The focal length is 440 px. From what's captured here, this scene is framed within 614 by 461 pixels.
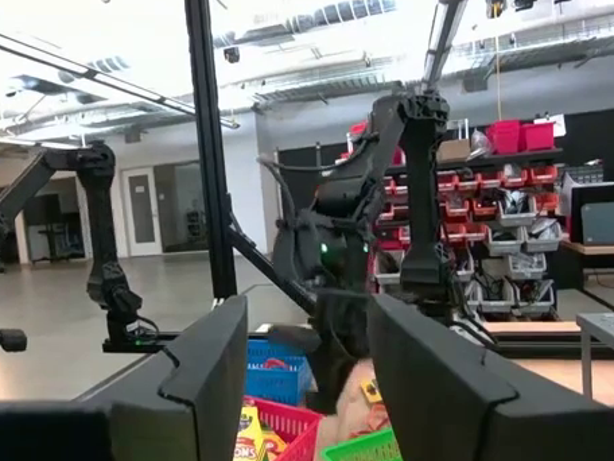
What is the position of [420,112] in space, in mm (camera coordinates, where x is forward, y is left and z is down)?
(663, -164, -172)

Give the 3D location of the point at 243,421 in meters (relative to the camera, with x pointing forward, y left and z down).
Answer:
(0.442, 0.066, 0.196)

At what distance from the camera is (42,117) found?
459.5 centimetres

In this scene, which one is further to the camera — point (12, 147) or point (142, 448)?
point (12, 147)

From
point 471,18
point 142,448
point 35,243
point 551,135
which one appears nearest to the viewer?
point 142,448

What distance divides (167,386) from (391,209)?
2.409 m

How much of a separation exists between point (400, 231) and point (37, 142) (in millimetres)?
4365

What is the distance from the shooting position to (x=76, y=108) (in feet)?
15.216

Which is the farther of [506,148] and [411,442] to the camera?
[506,148]

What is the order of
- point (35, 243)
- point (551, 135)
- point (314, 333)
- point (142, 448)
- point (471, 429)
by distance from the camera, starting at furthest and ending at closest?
point (35, 243), point (551, 135), point (314, 333), point (471, 429), point (142, 448)

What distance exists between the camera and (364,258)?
0.501m

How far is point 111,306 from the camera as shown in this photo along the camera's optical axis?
2.714ft

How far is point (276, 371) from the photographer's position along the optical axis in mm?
577

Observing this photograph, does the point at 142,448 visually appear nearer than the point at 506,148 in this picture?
Yes

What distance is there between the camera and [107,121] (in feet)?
16.002

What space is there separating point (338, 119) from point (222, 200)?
173.18 inches

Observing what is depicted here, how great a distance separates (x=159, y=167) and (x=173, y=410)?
5179mm

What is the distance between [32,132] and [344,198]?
532.4cm

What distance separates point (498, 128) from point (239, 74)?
3.032 metres

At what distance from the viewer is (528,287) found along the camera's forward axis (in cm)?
217.0

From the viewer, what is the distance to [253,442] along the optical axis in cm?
41.9

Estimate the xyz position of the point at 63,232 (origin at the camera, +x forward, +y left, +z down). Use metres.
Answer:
(4.553, 2.668, 0.022)

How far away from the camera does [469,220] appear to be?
2.225 meters
